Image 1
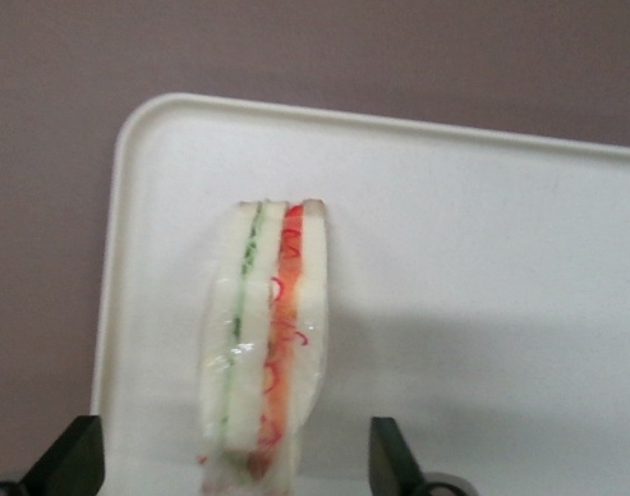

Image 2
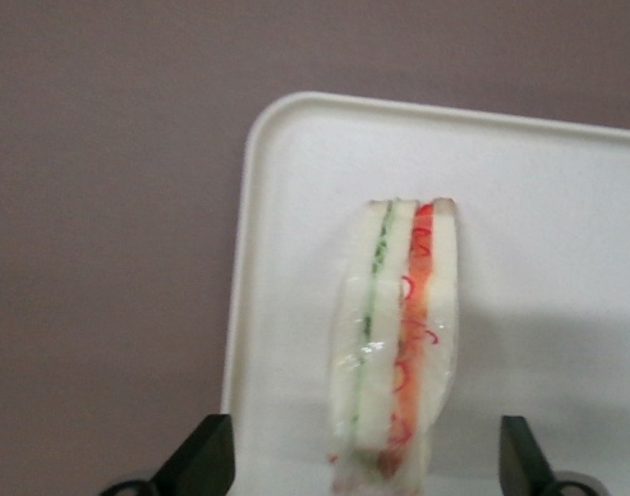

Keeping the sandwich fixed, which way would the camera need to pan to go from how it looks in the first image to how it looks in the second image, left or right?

left

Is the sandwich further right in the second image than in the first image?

yes

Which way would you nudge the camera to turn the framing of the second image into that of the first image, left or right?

right

